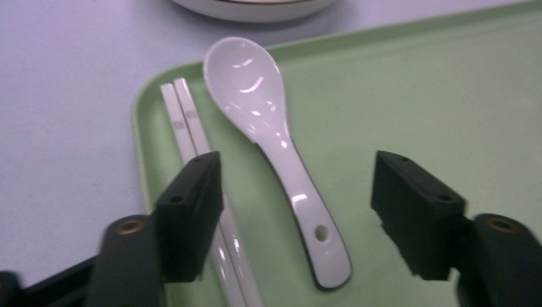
1. If I drew a straight line from the white ceramic spoon at column 269, row 128 to the spot at column 270, row 183, how long would it be? [millimetres] Digits only.
29
2. Depth estimate for the spot at column 267, row 246, please. [millimetres] Digits only.
119
3. Who is nearer to the camera, the white ceramic spoon at column 269, row 128 or the spot at column 322, row 74?
white ceramic spoon at column 269, row 128
4. What's the distance to the spot at column 274, row 33 from the camera position? [millimetres] Digits only.
205
5. What depth does the camera see the spot at column 31, row 47 at? [millimetres] Digits only.
177
6. What is the true 3D distance from the spot at column 267, row 246 to the spot at column 380, row 228? [millimetres] Digits only.
53
